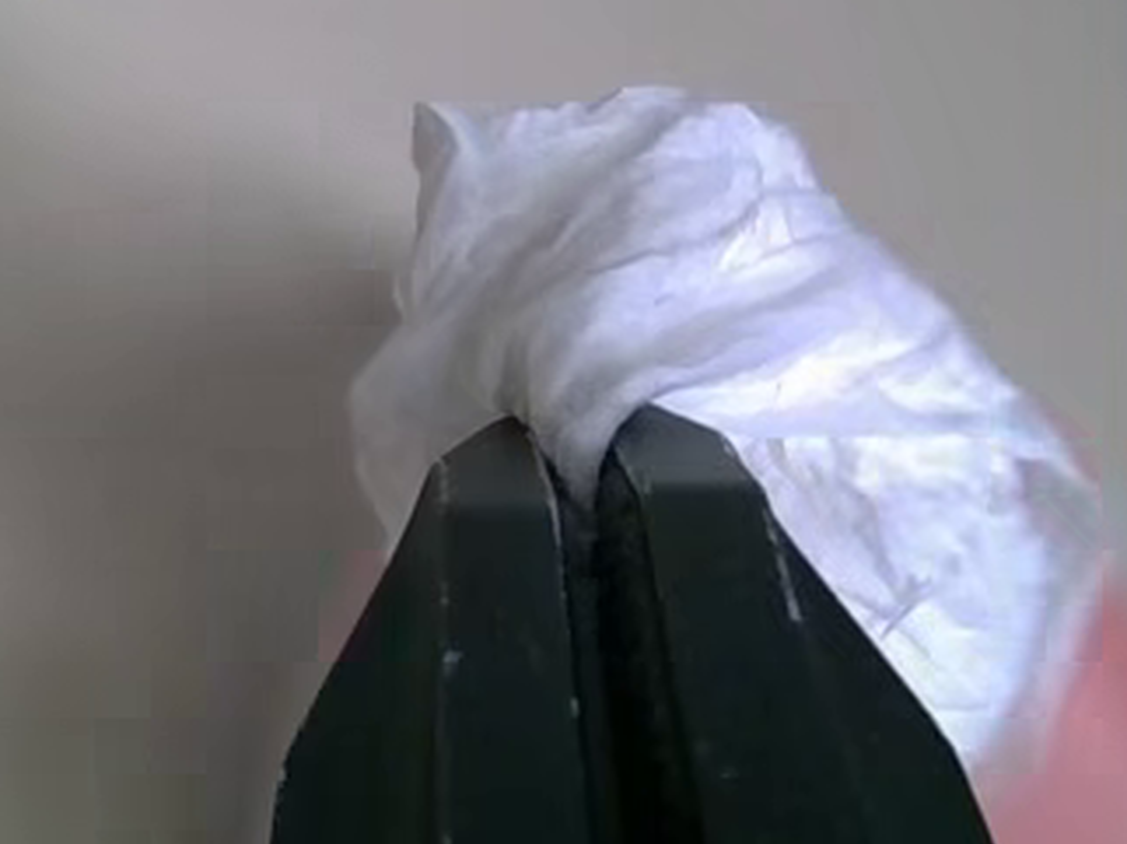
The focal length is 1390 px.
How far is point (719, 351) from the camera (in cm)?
10.4
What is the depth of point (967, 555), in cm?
11.6
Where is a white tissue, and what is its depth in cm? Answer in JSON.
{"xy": [635, 250], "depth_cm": 10.8}
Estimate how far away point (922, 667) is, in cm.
11.1
